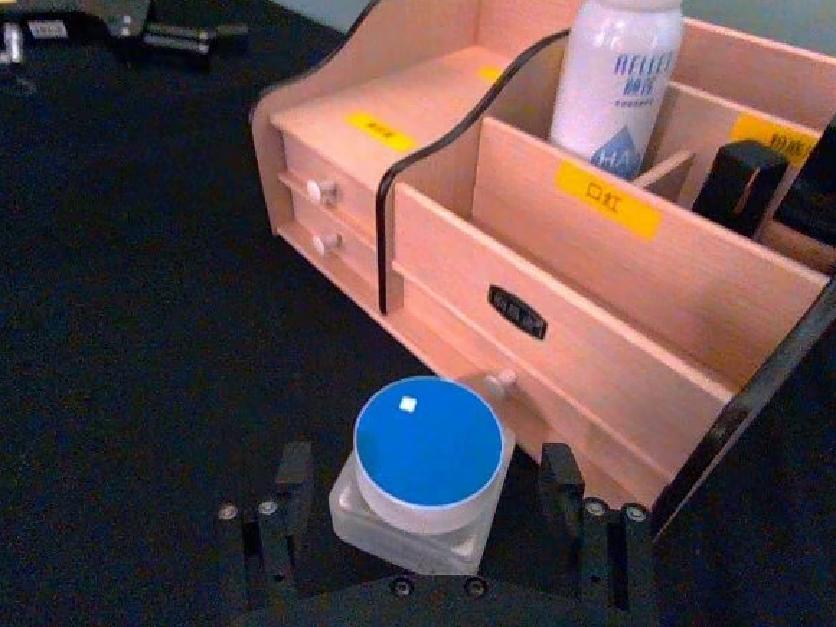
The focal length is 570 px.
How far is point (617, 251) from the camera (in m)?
0.248
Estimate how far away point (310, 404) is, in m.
0.278
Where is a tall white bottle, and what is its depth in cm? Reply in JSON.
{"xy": [626, 35], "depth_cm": 21.7}
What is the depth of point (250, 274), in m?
0.347
